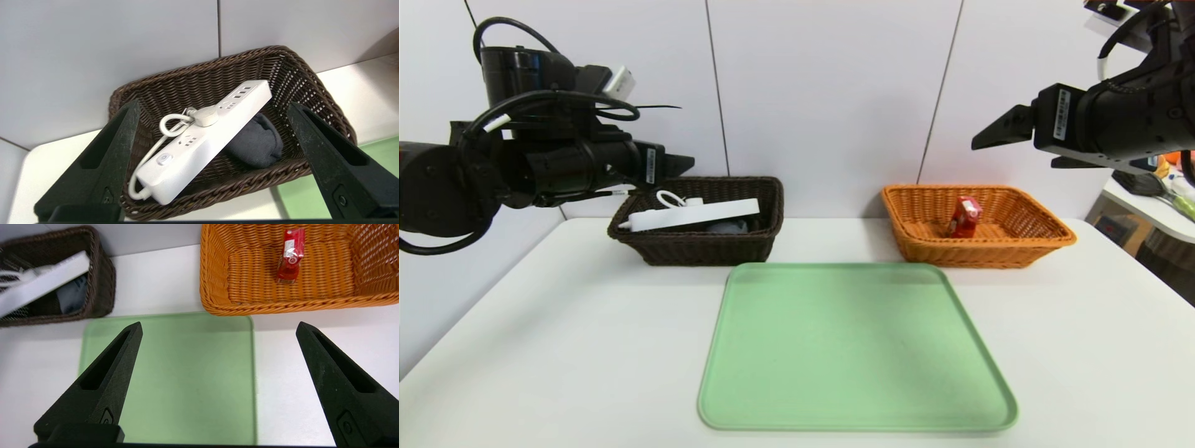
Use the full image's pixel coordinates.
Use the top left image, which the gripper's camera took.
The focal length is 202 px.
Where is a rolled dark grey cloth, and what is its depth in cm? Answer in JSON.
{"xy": [257, 144], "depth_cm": 28.7}
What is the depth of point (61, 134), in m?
0.40
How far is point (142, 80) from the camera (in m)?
0.32
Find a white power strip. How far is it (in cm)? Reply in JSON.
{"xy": [202, 139], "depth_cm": 24.5}
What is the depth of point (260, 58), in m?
0.33
